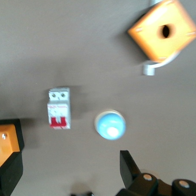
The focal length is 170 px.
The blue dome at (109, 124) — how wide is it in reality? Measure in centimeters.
6.7 cm
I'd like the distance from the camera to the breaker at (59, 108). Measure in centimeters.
30.3 cm
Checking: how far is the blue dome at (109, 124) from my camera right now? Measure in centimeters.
34.1 cm
